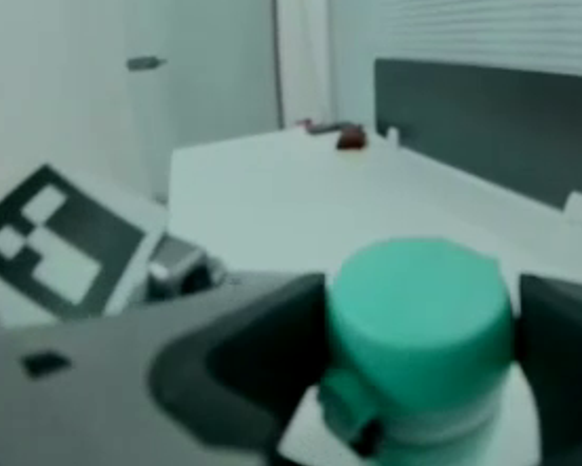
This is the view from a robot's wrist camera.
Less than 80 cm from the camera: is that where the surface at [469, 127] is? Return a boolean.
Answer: true
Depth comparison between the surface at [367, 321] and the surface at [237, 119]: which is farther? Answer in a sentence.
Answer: It's the surface at [237, 119].
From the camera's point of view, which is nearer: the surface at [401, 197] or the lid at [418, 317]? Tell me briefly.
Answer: Going with the lid at [418, 317].
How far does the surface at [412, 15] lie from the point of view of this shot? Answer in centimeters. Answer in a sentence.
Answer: It's 62.9 cm away.
